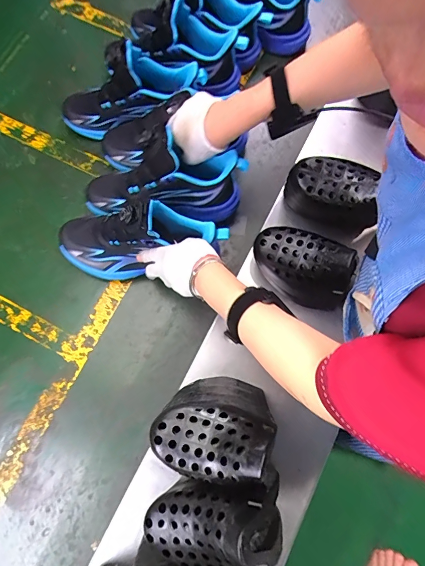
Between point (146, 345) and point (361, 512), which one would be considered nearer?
point (146, 345)

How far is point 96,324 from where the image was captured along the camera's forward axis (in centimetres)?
60.9

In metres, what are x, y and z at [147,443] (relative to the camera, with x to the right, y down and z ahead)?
(-0.097, 0.240, 0.554)

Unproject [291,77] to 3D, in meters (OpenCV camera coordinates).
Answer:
(0.092, -0.238, 0.430)

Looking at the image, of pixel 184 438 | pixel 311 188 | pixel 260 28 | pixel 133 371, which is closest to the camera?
pixel 184 438

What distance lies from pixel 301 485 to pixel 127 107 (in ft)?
2.145

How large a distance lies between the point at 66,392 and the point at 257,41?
0.688 m

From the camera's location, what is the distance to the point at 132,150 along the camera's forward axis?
649mm

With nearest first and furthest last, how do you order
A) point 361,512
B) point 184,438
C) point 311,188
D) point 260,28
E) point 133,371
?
point 184,438 < point 311,188 < point 133,371 < point 260,28 < point 361,512

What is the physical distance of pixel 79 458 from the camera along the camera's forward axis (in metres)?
0.557

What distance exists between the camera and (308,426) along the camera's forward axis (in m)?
0.543

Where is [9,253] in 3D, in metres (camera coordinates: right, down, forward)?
(-0.356, -0.052, 0.649)

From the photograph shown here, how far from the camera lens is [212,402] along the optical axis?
41.6 centimetres

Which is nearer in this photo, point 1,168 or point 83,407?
point 83,407

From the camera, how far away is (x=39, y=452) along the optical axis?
0.562 meters

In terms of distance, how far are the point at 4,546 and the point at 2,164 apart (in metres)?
0.640

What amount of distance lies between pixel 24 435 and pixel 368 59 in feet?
2.256

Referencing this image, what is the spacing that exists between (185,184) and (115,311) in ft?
0.780

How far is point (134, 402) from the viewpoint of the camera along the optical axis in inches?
22.81

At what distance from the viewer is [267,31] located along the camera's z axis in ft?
2.188

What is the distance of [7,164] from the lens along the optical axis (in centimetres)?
70.9

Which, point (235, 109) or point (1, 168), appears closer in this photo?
point (235, 109)

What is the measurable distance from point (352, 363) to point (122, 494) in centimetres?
43.3
